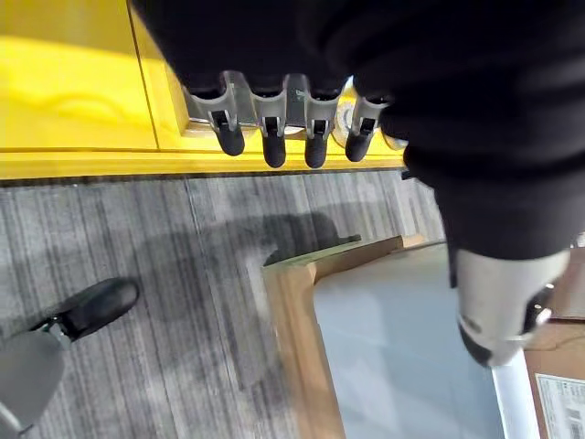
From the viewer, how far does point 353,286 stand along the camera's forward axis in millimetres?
414

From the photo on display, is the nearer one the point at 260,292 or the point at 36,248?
the point at 36,248

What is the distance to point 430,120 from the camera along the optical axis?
0.06 meters

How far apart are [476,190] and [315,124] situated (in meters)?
0.11

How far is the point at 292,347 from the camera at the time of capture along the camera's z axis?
588 millimetres

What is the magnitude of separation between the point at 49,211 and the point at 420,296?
566 millimetres

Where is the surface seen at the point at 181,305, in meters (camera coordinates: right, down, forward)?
(-0.225, 0.131, 0.546)

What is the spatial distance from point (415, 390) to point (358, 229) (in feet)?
1.75

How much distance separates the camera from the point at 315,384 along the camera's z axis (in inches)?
21.03

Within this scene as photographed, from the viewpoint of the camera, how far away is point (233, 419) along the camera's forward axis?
0.56 m

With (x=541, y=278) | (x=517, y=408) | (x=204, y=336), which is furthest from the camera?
(x=204, y=336)

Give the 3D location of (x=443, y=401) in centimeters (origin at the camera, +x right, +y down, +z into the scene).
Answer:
(15.3, 17.7, 30.9)

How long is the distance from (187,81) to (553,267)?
116mm

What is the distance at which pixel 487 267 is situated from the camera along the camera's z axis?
0.07m

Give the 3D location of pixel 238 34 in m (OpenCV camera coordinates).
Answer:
(-0.015, -0.048, 0.069)

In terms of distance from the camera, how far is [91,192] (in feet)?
1.64

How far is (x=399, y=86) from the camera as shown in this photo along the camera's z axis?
2.51 inches

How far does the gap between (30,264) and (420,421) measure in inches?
23.27

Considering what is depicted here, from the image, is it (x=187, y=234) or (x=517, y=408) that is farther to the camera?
(x=187, y=234)

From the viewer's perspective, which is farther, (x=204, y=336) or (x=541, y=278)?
(x=204, y=336)

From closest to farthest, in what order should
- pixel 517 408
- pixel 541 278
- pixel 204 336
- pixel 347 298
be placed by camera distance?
pixel 541 278 → pixel 517 408 → pixel 347 298 → pixel 204 336

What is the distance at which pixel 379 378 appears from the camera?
0.39 meters

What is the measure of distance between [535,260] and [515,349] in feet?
0.12
